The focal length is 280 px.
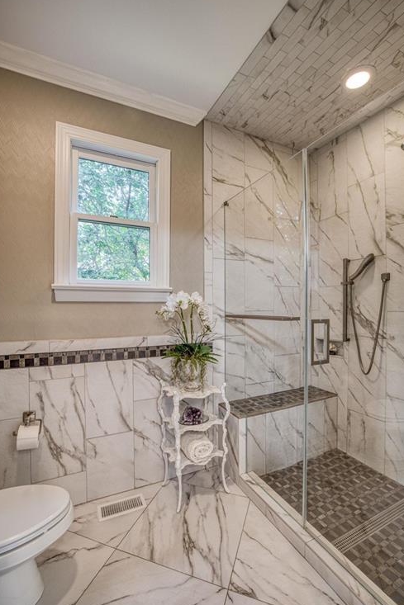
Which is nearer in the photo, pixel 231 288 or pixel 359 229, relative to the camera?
pixel 359 229

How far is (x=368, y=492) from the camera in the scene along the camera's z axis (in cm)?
151

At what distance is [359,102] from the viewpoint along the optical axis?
1.94 metres

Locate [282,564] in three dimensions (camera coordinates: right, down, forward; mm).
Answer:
(382, 1253, 1296)

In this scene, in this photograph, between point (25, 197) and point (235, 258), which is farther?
point (235, 258)

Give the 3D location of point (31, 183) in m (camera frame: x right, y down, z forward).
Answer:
(-1.00, -0.70, 1.63)

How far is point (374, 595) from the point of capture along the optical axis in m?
1.06

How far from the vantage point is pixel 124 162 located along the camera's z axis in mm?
1965

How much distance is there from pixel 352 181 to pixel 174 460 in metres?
2.04

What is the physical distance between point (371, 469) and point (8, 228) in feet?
8.24

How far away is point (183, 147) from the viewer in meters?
2.08

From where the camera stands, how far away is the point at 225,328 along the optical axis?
7.29ft

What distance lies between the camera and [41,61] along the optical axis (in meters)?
1.61

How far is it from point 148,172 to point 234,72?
2.68 feet

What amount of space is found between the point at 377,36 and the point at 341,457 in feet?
7.74

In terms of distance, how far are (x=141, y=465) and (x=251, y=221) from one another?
6.41ft

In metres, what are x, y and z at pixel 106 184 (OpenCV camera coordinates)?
(-0.66, -0.82, 1.93)

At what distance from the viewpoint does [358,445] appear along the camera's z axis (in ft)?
5.42

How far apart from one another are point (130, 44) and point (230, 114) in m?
0.83

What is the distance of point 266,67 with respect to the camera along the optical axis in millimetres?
1683
